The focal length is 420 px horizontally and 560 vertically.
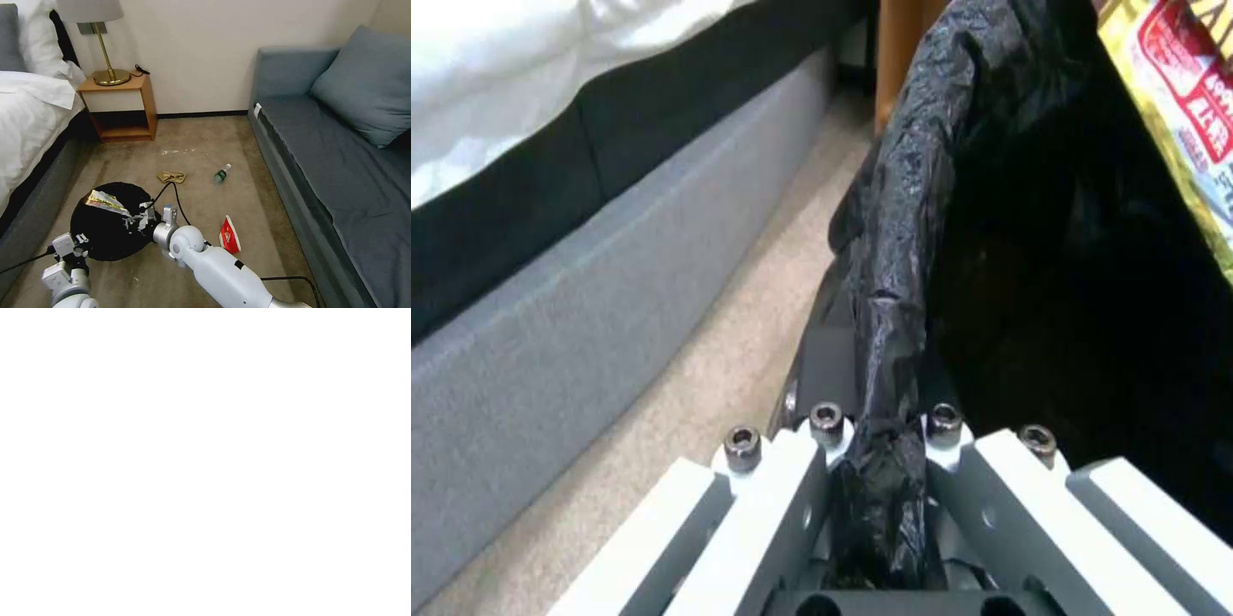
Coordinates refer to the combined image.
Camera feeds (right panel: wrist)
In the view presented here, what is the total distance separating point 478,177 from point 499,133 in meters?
0.047

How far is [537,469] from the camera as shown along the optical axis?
44.4 centimetres

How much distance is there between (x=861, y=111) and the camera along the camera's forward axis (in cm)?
114.8

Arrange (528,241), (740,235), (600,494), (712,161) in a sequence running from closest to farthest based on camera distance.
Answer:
(528,241) → (600,494) → (712,161) → (740,235)

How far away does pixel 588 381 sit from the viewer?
47.2cm

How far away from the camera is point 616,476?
47.6cm

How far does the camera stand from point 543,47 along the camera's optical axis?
0.322 meters

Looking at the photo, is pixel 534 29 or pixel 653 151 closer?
pixel 534 29

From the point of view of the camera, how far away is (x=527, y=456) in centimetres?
43.2

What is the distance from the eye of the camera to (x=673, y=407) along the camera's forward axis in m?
0.538

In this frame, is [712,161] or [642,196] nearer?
[642,196]

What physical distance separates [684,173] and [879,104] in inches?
23.29

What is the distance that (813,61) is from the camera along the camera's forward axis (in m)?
0.888

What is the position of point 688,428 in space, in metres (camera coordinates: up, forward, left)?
(-0.107, 0.518, 0.166)

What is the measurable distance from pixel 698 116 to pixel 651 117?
8.7cm

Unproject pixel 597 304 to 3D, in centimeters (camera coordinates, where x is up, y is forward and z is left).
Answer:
(0.7, 45.9, 24.8)

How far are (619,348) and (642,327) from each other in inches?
1.35

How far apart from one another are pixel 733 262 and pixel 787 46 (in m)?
0.302

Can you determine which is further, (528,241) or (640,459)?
(640,459)

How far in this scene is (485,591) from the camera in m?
0.402

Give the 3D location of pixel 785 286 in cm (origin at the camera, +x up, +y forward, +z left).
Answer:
(3.2, 69.2, 6.4)

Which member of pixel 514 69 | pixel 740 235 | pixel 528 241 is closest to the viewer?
pixel 514 69

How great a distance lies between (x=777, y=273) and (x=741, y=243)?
0.234ft
